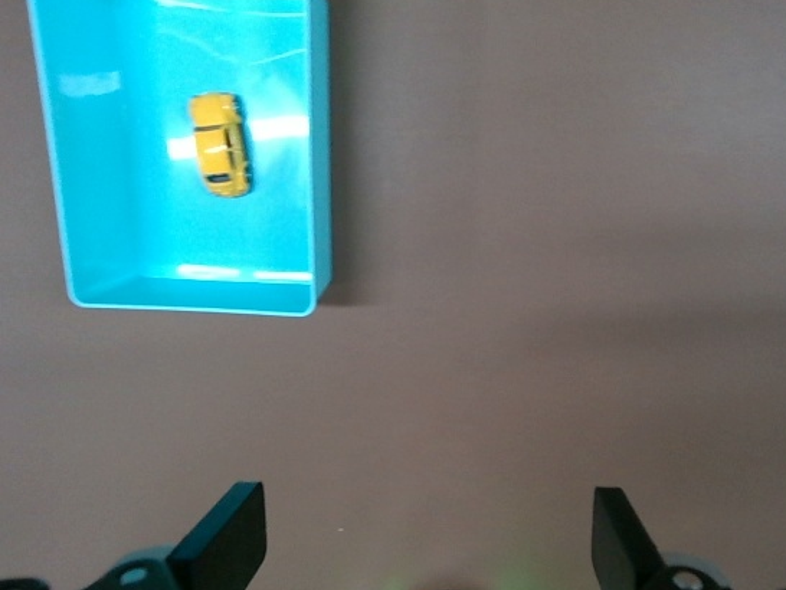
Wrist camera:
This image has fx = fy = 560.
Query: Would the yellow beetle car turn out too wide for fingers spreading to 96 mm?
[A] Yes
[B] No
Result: B
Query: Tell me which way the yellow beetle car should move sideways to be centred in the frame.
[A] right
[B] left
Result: A
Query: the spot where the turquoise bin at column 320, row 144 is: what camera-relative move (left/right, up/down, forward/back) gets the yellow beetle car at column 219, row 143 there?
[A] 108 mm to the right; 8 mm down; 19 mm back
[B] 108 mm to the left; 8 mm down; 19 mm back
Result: A
